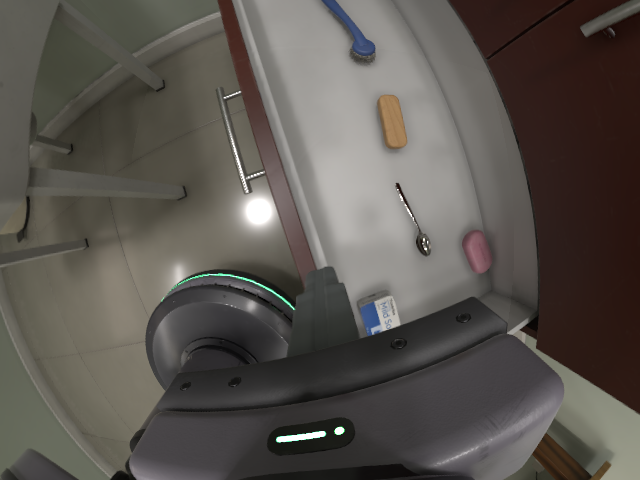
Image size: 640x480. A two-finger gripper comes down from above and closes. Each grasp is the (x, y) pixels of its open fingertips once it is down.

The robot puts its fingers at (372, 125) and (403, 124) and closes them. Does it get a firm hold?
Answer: Yes

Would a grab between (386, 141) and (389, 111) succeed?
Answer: No

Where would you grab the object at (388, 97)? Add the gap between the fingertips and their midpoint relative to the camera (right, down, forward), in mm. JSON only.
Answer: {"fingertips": [[369, 126], [406, 125]], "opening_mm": 68, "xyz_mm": [117, -194, 381]}

